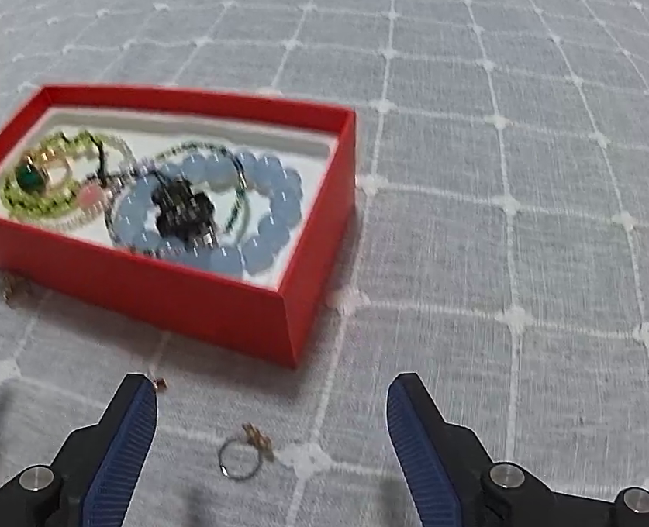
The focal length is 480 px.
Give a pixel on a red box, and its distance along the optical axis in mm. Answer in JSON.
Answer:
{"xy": [166, 293], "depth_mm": 167}

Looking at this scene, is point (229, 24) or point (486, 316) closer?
point (486, 316)

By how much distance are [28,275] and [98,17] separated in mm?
337

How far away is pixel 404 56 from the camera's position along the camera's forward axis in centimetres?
32.7

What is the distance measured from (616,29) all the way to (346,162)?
389mm

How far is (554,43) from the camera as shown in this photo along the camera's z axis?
0.347 metres

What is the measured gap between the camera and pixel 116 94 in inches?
8.62

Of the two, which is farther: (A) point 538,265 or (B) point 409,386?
(A) point 538,265

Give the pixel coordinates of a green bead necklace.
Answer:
(42, 192)

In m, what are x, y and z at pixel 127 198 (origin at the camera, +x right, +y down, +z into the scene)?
(-0.084, -0.028, 0.191)

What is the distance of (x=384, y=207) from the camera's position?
0.237 metres

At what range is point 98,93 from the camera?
22.1 cm

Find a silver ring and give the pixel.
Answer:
[241,456]

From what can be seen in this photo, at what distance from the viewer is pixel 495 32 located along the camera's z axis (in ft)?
1.168

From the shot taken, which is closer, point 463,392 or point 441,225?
point 463,392

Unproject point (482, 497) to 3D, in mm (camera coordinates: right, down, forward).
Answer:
(29, 42, 76)

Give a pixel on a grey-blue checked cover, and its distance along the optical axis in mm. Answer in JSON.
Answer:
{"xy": [522, 126], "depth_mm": 276}

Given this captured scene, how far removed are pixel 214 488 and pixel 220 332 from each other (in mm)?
60

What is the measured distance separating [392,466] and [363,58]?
276 millimetres

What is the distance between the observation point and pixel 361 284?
21.0 cm

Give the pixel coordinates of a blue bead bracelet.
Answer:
(267, 235)

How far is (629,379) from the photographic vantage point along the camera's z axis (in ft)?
0.574
